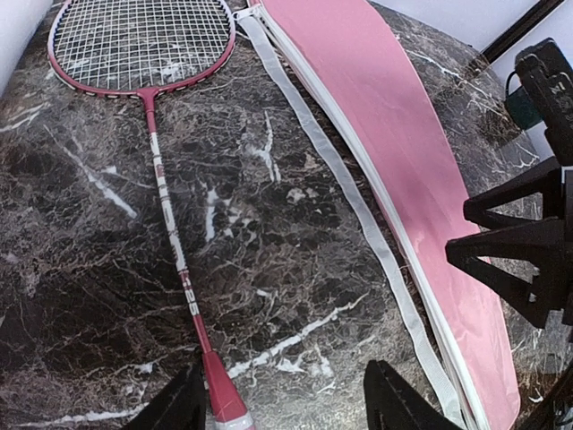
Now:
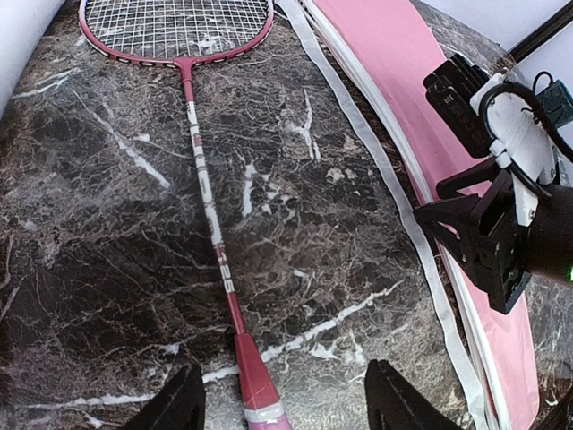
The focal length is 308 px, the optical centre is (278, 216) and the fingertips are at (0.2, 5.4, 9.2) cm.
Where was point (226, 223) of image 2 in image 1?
[190, 249]
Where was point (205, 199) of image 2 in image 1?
[169, 228]
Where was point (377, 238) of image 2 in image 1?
[339, 254]
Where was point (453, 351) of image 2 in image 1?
[424, 358]
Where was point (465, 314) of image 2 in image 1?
[434, 322]
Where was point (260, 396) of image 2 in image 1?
[228, 409]
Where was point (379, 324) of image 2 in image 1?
[344, 337]
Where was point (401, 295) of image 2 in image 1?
[366, 307]
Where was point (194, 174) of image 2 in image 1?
[159, 203]
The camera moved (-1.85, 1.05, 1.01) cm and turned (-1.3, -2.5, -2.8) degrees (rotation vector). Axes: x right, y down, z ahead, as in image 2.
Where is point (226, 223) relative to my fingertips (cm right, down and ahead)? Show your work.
In image 1: (190, 249)
Lens distortion: too large to triangulate
Estimated depth ≈ 19.6 cm
Right of the camera = (x − centre x) × depth ÷ focal length = (226 − 278) × 19.6 ÷ 308 = -3.3 cm
Down from the camera = (y − centre y) × depth ÷ focal length = (223 − 216) × 19.6 ÷ 308 = 0.4 cm
From the fingertips = (right, down, depth) − fingertips = (-3.3, 0.4, 19.6) − (0.2, 5.4, 9.2) = (-3.5, -5.0, 10.4) cm
Is that point where the fingertips would close? no
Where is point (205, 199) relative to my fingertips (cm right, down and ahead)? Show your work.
In image 1: (169, 228)
Lens distortion: too large to triangulate
Estimated depth ≈ 18.4 cm
Right of the camera = (x − centre x) × depth ÷ focal length = (205 − 278) × 18.4 ÷ 308 = -4.4 cm
Down from the camera = (y − centre y) × depth ÷ focal length = (199 − 216) × 18.4 ÷ 308 = -1.0 cm
From the fingertips = (right, down, depth) − fingertips = (-4.4, -1.0, 18.4) − (0.2, 5.4, 9.2) = (-4.6, -6.4, 9.2) cm
Is that point where the fingertips would close? no
